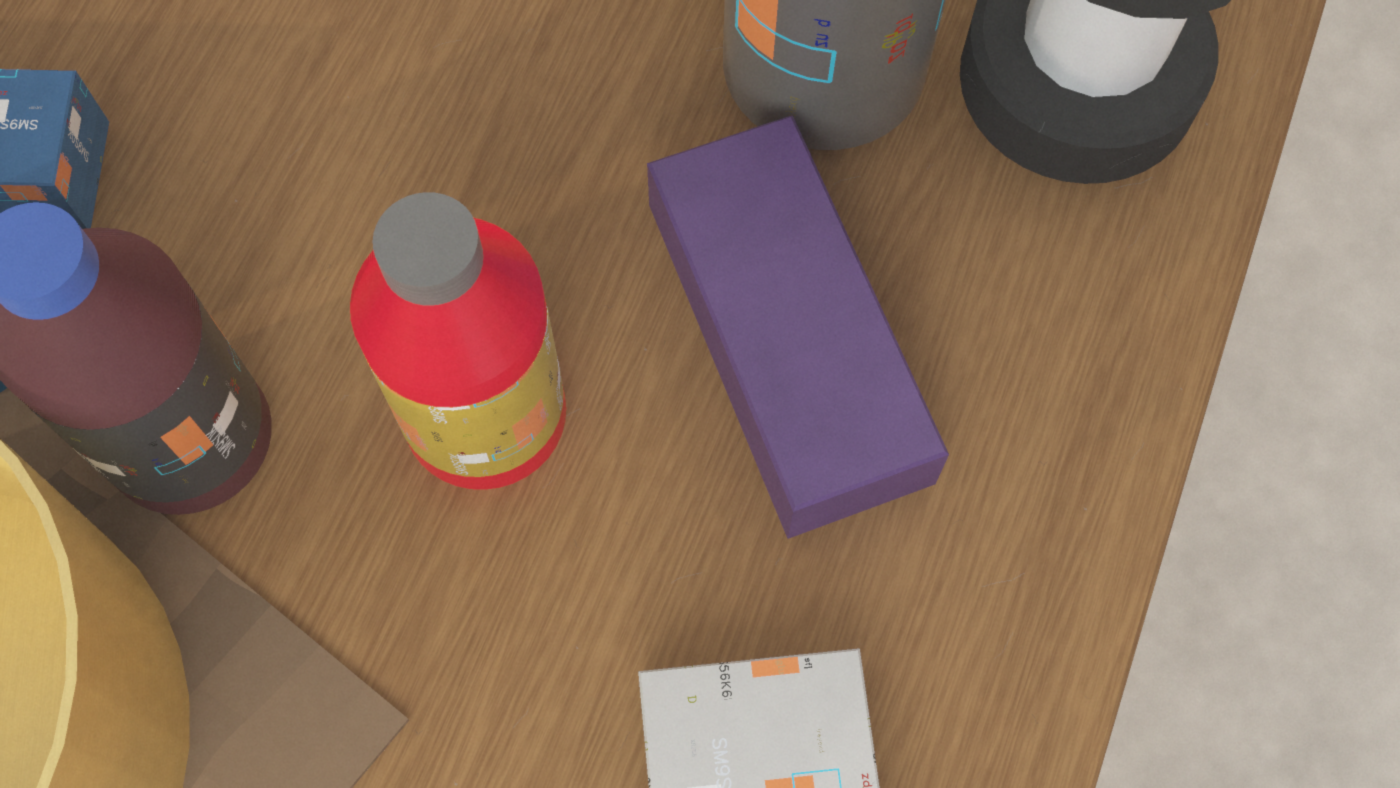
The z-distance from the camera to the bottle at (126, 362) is eighteen inches.
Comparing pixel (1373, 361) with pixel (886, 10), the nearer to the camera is pixel (886, 10).
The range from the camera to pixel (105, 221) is twenty-four inches.
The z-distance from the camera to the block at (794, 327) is twenty-two inches.
